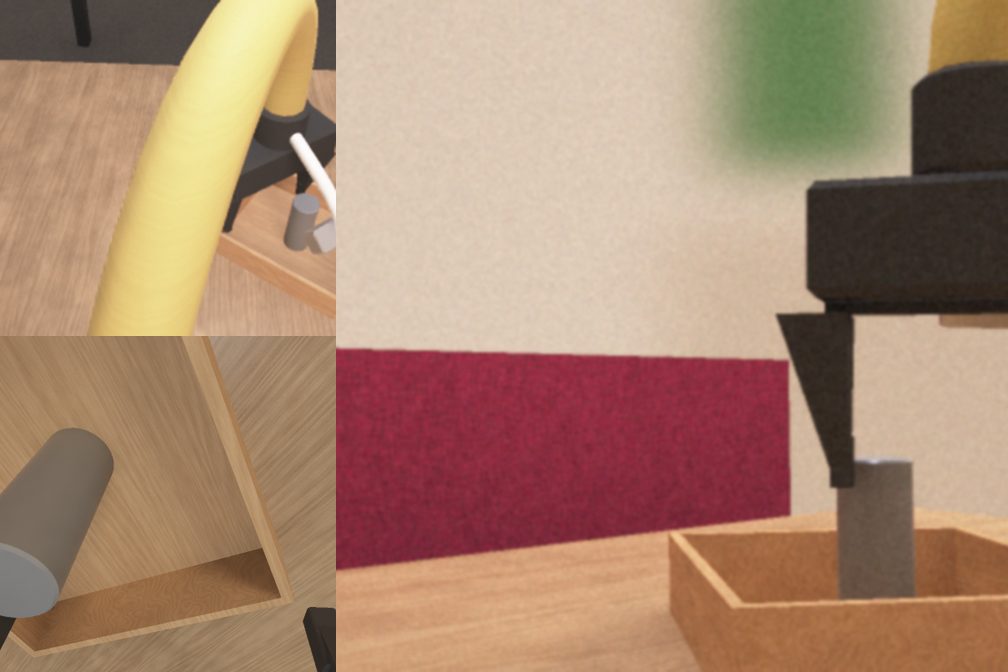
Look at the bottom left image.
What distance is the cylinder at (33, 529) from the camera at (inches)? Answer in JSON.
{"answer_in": 4.3}
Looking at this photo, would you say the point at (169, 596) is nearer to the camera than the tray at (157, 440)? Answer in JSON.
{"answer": false}
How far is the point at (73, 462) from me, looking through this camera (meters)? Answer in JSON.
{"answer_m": 0.143}
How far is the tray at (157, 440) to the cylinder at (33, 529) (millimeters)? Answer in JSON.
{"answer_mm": 80}
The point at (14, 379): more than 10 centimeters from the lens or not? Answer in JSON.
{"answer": true}
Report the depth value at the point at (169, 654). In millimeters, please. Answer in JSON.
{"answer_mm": 281}
